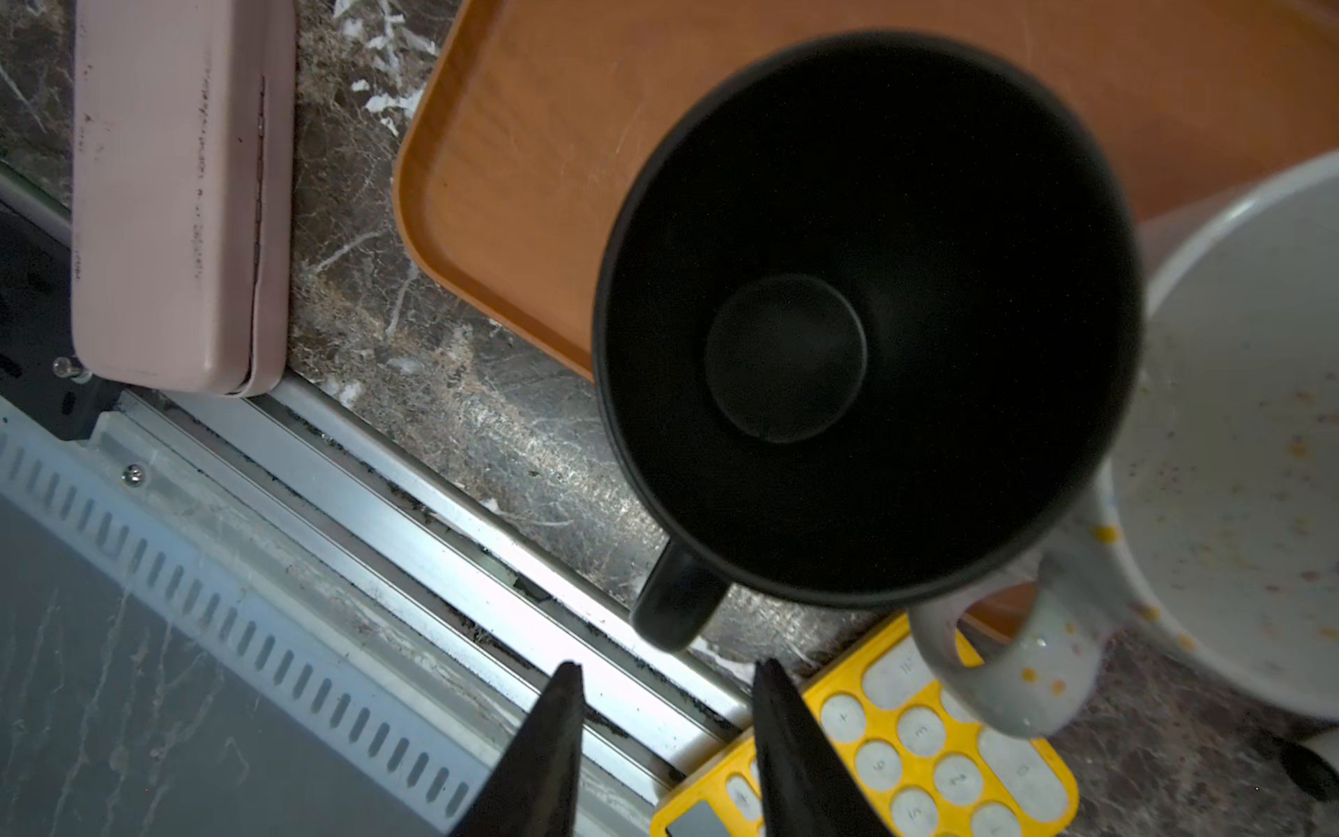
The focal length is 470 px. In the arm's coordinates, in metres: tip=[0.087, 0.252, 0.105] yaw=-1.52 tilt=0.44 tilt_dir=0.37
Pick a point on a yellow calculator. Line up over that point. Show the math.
Yellow calculator: at (905, 761)
Spot straight below the gripper: (667, 657)
Error right in the image ~ 0.077 m
Error up in the image ~ -0.071 m
Image right, in the arm's axes = (cos(yaw), sin(yaw)) = (cos(-1.52), sin(-1.52)) = (0.051, -0.999)
Image up, in the arm's axes = (-sin(yaw), cos(yaw)) = (0.999, 0.051)
Move = error right * image right + error up * image up = 0.077 * (0.051, -0.999) + (-0.071) * (0.999, 0.051) = (-0.067, -0.081) m
Target = tip + move = (0.087, 0.252) + (-0.067, -0.081) = (0.020, 0.171) m
Length of the move = sqrt((-0.067)**2 + (-0.081)**2) = 0.105 m
Lined up before the move (within 0.02 m)? 0.105 >= 0.02, so no
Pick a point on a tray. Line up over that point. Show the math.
Tray: at (508, 145)
Spot straight below the gripper: (667, 657)
Error right in the image ~ -0.074 m
Error up in the image ~ 0.148 m
Image right, in the arm's axes = (cos(yaw), sin(yaw)) = (cos(-1.52), sin(-1.52)) = (0.051, -0.999)
Image up, in the arm's axes = (-sin(yaw), cos(yaw)) = (0.999, 0.051)
Move = error right * image right + error up * image up = -0.074 * (0.051, -0.999) + 0.148 * (0.999, 0.051) = (0.144, 0.081) m
Target = tip + move = (0.087, 0.252) + (0.144, 0.081) = (0.231, 0.333) m
Length of the move = sqrt(0.144**2 + 0.081**2) = 0.165 m
Lined up before the move (within 0.02 m)? 0.165 >= 0.02, so no
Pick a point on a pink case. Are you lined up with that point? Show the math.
Pink case: at (180, 189)
Spot straight below the gripper: (667, 657)
Error right in the image ~ -0.190 m
Error up in the image ~ 0.128 m
Image right, in the arm's axes = (cos(yaw), sin(yaw)) = (cos(-1.52), sin(-1.52)) = (0.051, -0.999)
Image up, in the arm's axes = (-sin(yaw), cos(yaw)) = (0.999, 0.051)
Move = error right * image right + error up * image up = -0.190 * (0.051, -0.999) + 0.128 * (0.999, 0.051) = (0.118, 0.196) m
Target = tip + move = (0.087, 0.252) + (0.118, 0.196) = (0.205, 0.448) m
Length of the move = sqrt(0.118**2 + 0.196**2) = 0.229 m
Lined up (within 0.02 m)? 0.229 >= 0.02, so no
